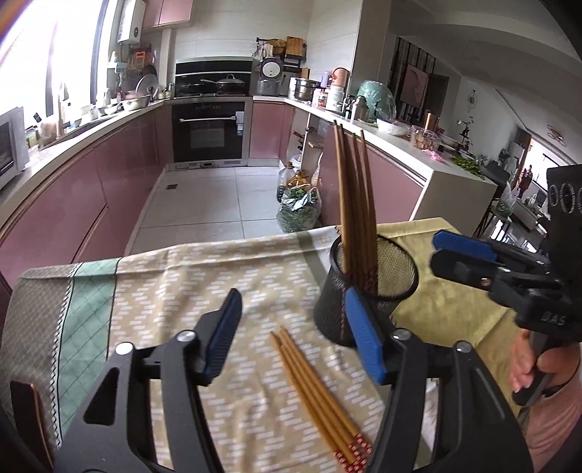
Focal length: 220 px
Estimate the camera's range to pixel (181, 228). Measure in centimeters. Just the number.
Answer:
142.4
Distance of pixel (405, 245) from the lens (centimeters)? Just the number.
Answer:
37.8
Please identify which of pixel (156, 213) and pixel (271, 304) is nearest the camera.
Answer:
pixel (271, 304)
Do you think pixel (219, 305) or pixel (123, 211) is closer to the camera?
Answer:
pixel (219, 305)
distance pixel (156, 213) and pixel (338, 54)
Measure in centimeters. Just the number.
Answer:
203.0
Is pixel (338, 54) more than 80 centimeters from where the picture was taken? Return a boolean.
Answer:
True
